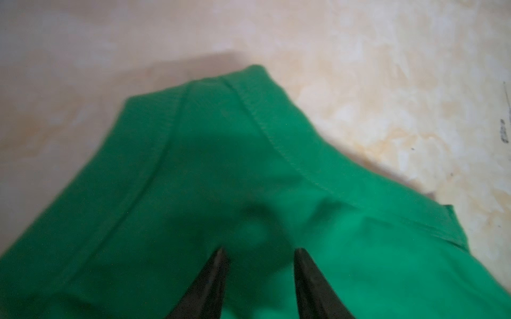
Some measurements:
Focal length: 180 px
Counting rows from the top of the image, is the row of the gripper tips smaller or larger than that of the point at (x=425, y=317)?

smaller

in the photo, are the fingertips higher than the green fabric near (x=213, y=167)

no

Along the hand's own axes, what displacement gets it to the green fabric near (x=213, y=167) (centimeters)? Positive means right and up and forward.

[-2.4, 3.8, 2.6]

